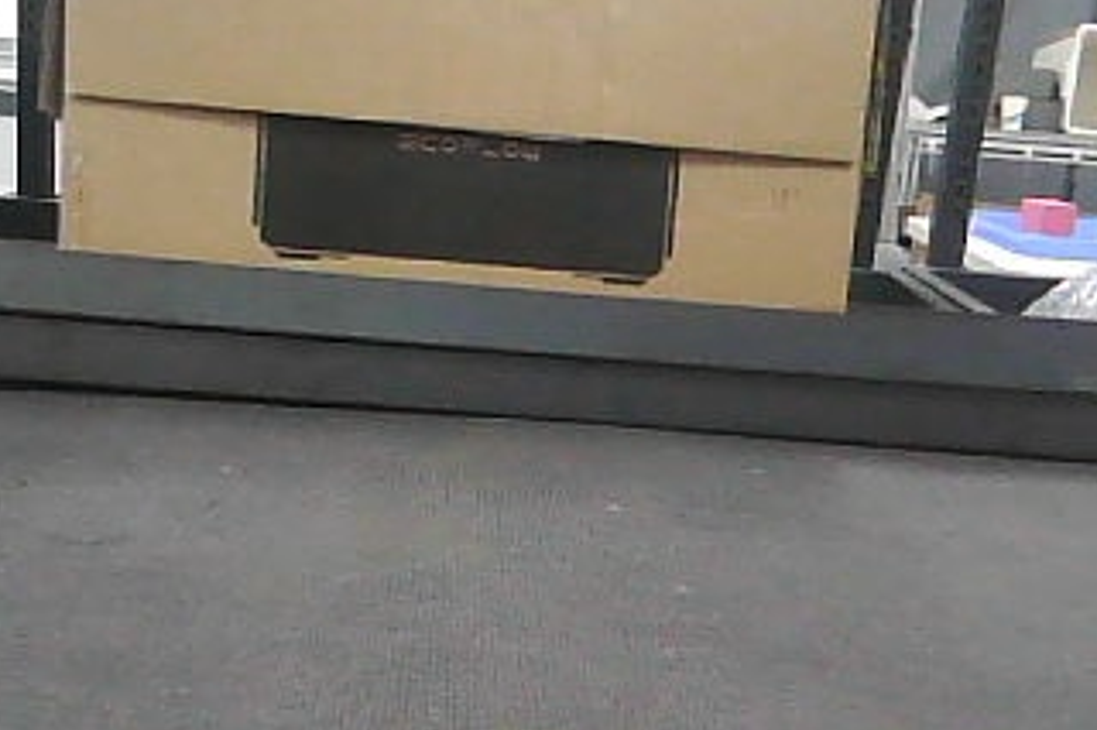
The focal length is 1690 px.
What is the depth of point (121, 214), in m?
0.943
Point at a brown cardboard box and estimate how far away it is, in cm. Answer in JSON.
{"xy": [454, 5], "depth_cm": 92.2}
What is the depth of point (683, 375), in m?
0.951
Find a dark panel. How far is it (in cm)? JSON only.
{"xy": [464, 197], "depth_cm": 94.6}
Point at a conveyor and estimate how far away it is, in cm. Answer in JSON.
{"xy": [454, 608], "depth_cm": 66.9}
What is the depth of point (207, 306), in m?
0.928
